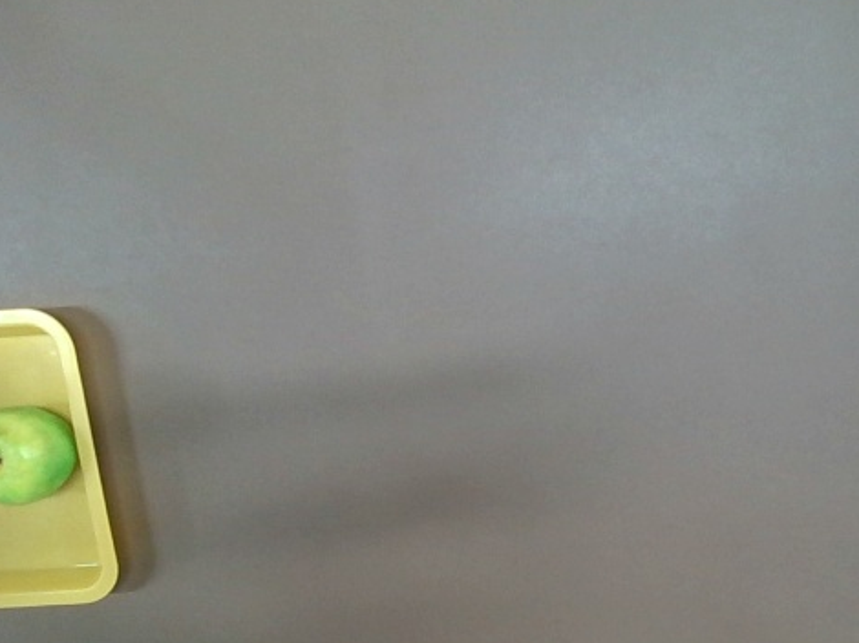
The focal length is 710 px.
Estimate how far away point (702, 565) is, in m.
0.643
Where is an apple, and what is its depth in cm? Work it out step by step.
Pixel: (13, 452)
Edge pixels: (15, 408), (15, 503)
Apparent span = 503 − 408 = 95 px
Physical span ≈ 7.7 cm
Depth = focal length × physical span ÷ apparent span = 710 × 7.7 ÷ 95 = 57.5 cm
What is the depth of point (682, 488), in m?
0.627
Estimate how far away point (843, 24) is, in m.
0.540
